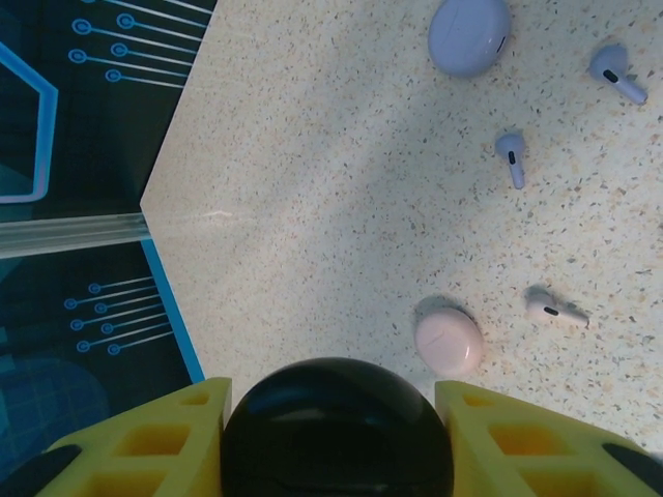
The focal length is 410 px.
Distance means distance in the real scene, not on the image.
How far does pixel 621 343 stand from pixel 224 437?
0.229 m

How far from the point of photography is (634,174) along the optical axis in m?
0.206

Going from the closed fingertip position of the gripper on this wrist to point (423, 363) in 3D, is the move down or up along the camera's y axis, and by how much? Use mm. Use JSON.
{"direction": "down", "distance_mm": 53}

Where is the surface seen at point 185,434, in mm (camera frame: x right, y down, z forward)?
(-25, 31, 69)

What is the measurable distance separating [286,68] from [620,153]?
0.947 feet

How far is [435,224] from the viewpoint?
11.54 inches

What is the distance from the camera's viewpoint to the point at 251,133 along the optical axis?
1.445 ft

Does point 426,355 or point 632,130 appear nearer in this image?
point 632,130

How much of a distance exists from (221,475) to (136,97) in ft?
1.824

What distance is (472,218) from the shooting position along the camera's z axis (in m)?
0.272

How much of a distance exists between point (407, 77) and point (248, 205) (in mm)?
240

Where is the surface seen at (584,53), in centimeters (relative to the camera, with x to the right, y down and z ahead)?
(13.4, -10.6, 21.4)

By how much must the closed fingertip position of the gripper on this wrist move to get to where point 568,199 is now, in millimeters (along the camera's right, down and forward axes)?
(132, -65, 136)

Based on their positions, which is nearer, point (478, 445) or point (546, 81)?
point (478, 445)

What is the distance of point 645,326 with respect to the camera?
211mm

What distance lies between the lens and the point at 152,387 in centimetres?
64.5

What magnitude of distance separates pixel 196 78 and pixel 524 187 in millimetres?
430

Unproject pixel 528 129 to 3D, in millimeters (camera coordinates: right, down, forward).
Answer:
(116, -73, 238)

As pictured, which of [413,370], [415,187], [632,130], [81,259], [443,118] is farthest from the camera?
[81,259]

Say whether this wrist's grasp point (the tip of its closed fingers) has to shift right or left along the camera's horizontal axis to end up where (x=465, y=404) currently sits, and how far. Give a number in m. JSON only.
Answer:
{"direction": "right", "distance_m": 0.024}

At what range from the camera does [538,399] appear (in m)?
0.258

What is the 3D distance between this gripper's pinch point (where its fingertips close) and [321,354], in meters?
0.323

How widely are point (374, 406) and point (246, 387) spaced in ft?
1.616

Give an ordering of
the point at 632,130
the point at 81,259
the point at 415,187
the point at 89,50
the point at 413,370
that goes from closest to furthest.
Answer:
the point at 632,130
the point at 415,187
the point at 413,370
the point at 89,50
the point at 81,259

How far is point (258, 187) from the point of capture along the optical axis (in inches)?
17.48

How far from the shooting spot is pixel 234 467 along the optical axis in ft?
0.259
